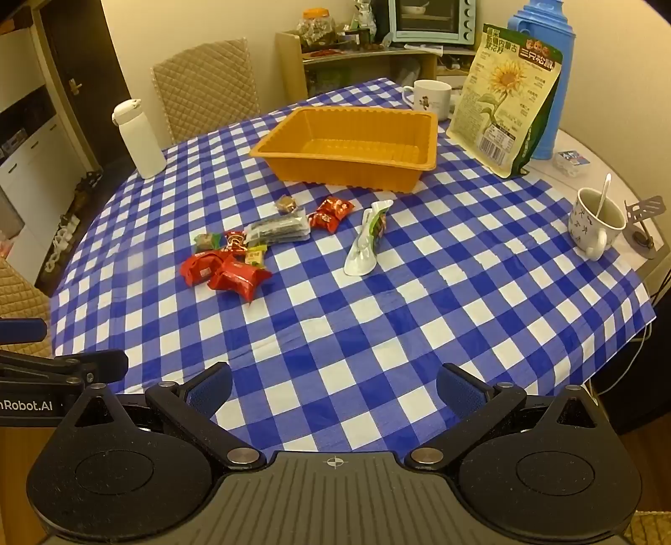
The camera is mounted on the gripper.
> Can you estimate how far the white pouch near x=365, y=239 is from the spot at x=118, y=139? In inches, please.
It comes to 128.1 inches.
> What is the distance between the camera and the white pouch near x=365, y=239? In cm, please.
About 36.8 centimetres.
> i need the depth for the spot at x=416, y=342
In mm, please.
Close to 301 millimetres.
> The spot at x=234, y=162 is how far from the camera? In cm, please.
The depth is 55.6 centimetres.
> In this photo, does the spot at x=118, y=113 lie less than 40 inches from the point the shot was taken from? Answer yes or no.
Yes
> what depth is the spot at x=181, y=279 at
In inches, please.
The spot at x=181, y=279 sits about 15.0 inches away.
